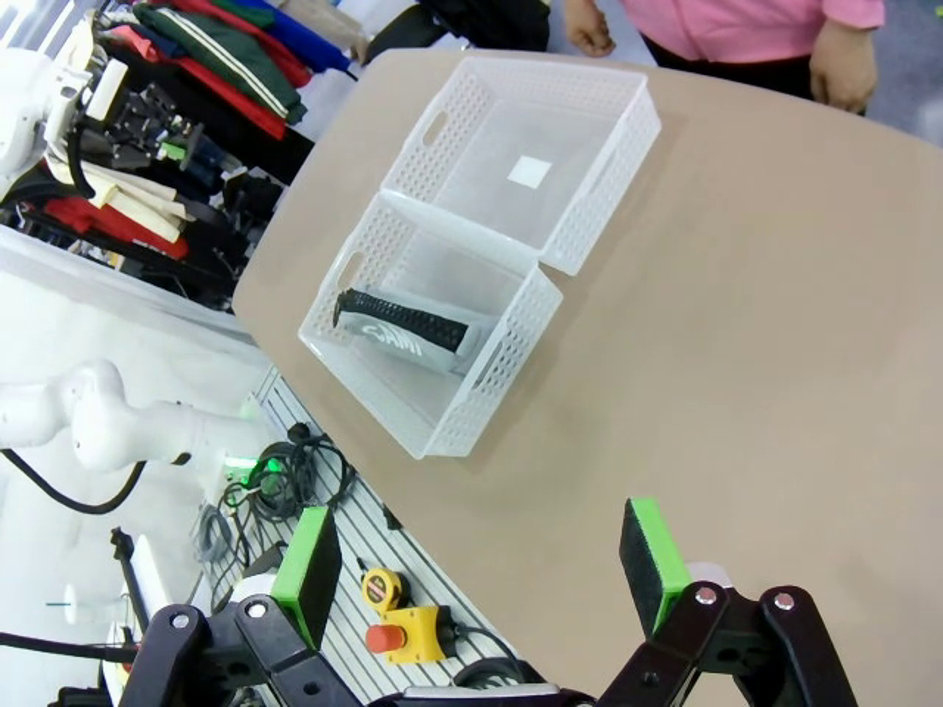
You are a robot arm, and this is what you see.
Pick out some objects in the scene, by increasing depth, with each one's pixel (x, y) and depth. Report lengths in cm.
1. white plastic basket: [428, 413], 59.1 cm
2. white plastic basket: [538, 155], 59.9 cm
3. yellow tape measure: [382, 589], 68.7 cm
4. red garment: [125, 34], 115.3 cm
5. red garment: [78, 214], 150.0 cm
6. red garment: [293, 69], 160.6 cm

